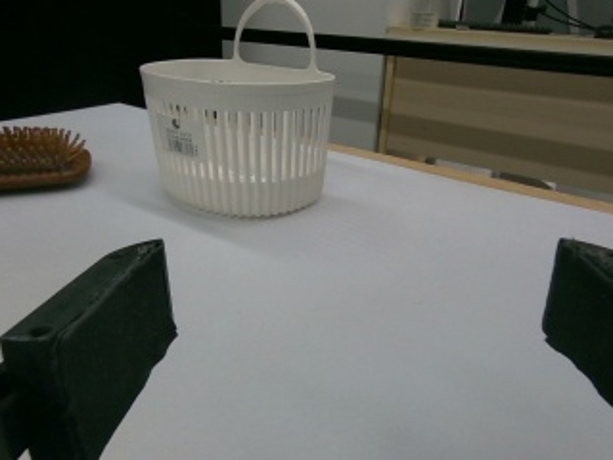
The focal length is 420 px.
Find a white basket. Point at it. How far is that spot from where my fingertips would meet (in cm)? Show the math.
Where the fingertips would meet: pixel (353, 254), depth ~ 11.2 cm
White basket: pixel (238, 112), depth ~ 27.9 cm
Ahead = object depth - fingertip depth = 27.9 - 11.2 = 16.7 cm
Right of the fingertips ~ -6.4 cm
Down from the fingertips ~ -8.5 cm
Straight-line distance = sqrt(ahead**2 + right**2 + down**2) = sqrt(16.7**2 + (-6.4)**2 + (-8.5)**2) = 19.8 cm
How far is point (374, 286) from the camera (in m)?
0.250
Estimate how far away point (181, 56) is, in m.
1.479
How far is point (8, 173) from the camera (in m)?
0.347
